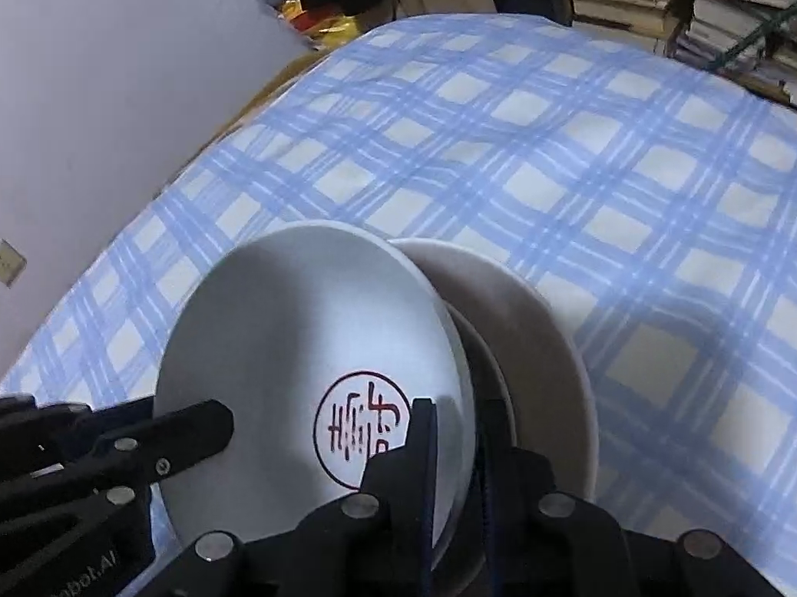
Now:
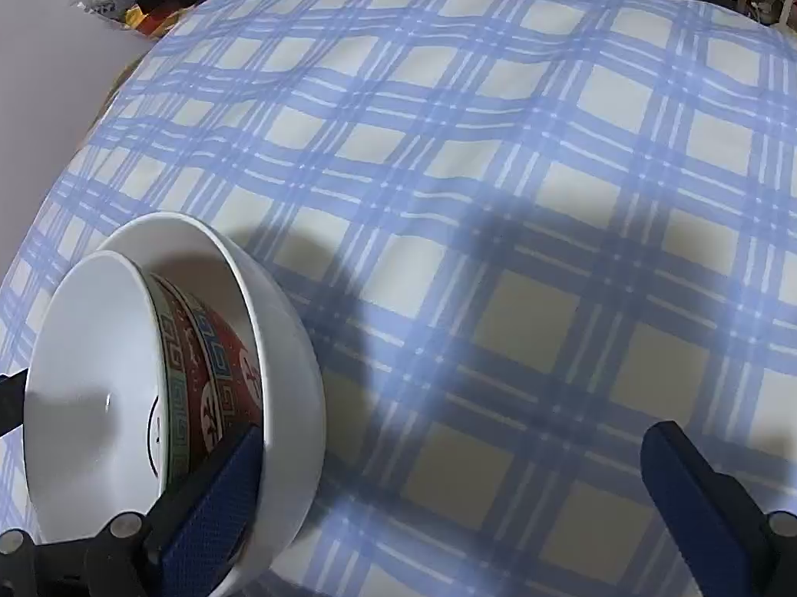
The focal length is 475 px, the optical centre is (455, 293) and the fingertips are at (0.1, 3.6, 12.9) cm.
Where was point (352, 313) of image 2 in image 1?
[600, 390]
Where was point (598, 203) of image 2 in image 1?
out of view
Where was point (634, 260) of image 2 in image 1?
out of view
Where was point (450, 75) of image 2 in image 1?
[692, 184]
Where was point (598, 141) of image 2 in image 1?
out of view
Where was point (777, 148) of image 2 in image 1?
out of view
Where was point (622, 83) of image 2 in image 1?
out of view
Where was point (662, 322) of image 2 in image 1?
out of view
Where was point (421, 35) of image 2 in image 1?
[660, 134]
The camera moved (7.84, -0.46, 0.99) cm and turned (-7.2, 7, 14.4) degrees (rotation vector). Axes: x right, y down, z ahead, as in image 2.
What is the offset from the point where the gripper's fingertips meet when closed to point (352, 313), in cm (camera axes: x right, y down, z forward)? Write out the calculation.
Match in image 1: (600, 390)
Lens distortion: small
Without the rotation = (600, 390) rotated by (7.2, -7, -14.4) degrees = (549, 297)
Parallax in x = 549 - 352 = 197 px
Pixels from centre = 549 - 455 = 94 px
Depth = (focal length * move right - pixels from centre * move ahead) / parallax = (475 * 7.84 - 94 * 0.99) / 197 = (3724 - 93.06) / 197 = 3630.94 / 197 = 18.4 cm
Right of the camera = (x - centre x) * depth / focal length = (352 - 455) * 18.4 / 475 = -4.0 cm
Down from the camera = (y - centre y) * depth / focal length = (313 - 293) * 18.4 / 475 = 0.8 cm
From the fingertips = (right, down, depth) - fingertips = (-4.0, 0.8, 18.4) - (0.1, 3.6, 12.9) = (-4.1, -2.8, 5.5) cm
Would the fingertips close on that exact spot? no
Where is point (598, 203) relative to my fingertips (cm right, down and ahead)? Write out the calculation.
Match in image 1: out of view, so can't triangulate
Depth ~ 17.2 cm
Right of the camera ~ 5.4 cm
Down from the camera ~ -3.4 cm
From the fingertips = (right, down, depth) - fingertips = (5.4, -3.4, 17.2) - (0.1, 3.6, 12.9) = (5.3, -7.0, 4.3) cm
Would the fingertips close on that exact spot? no
